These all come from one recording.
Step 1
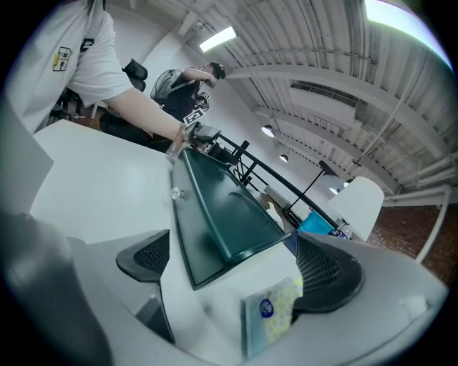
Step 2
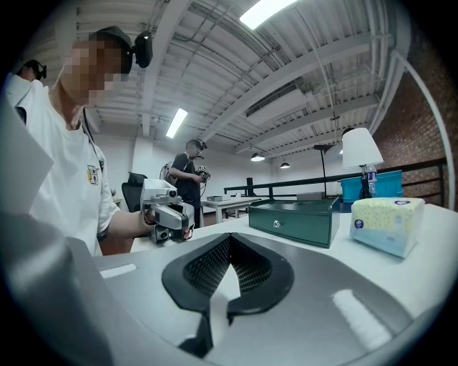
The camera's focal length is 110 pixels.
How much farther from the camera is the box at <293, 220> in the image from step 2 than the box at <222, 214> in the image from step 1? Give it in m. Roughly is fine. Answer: 0.1
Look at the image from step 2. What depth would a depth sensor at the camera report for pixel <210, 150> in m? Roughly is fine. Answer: 4.0
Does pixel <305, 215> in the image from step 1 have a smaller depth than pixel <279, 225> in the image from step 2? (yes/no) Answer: no
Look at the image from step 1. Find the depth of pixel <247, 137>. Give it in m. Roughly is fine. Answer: 4.2
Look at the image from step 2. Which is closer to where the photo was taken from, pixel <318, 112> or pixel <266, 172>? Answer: pixel <318, 112>
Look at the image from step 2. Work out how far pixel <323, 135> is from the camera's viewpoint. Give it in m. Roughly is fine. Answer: 3.3
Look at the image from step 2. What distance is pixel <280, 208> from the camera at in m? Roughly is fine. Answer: 0.3
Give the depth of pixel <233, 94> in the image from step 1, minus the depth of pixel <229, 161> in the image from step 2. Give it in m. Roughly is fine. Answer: -1.3
